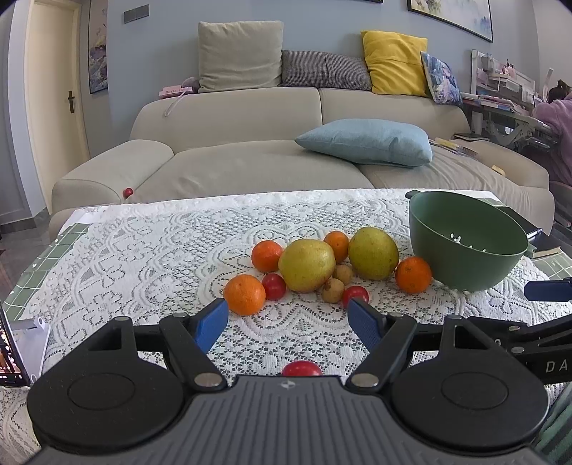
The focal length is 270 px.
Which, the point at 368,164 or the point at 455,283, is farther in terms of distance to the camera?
the point at 368,164

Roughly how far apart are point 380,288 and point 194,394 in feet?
1.010

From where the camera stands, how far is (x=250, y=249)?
1.336ft

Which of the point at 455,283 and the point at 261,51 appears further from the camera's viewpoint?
the point at 261,51

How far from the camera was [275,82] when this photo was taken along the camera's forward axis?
48.54 inches

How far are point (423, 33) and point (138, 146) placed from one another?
1795 millimetres

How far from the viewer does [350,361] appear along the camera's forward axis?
23.7cm

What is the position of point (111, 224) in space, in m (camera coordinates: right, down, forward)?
(-0.391, -0.033, 0.500)

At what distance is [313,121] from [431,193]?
991mm

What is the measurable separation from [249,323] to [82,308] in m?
0.249

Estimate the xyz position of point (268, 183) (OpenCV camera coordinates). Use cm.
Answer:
(-4.9, -14.4, 68.2)

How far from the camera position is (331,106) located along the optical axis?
1.234 m

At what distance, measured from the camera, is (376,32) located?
1123mm

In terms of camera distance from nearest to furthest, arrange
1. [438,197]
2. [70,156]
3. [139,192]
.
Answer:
[438,197]
[139,192]
[70,156]

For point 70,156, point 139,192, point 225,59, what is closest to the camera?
point 139,192

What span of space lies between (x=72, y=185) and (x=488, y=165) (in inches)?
66.02

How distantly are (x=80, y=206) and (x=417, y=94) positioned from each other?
67.28 inches

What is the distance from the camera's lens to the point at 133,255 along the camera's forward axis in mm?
402

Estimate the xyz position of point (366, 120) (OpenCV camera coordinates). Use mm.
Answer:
(284, -422, 858)

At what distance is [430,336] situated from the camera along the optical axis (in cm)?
8.7

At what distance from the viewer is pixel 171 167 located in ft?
2.773

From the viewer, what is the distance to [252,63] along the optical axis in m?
1.152

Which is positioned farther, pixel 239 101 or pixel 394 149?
pixel 239 101
